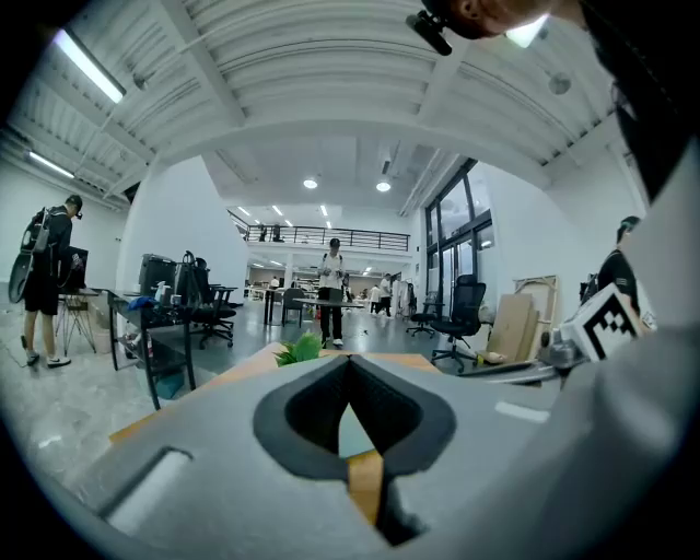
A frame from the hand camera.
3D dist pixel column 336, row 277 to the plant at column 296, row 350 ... 2.15 meters
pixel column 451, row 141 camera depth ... 1.20 meters
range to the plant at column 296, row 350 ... 0.40 meters
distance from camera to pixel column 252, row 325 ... 2.99 meters
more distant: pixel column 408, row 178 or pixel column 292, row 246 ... pixel column 292, row 246
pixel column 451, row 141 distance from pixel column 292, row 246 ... 6.16 meters
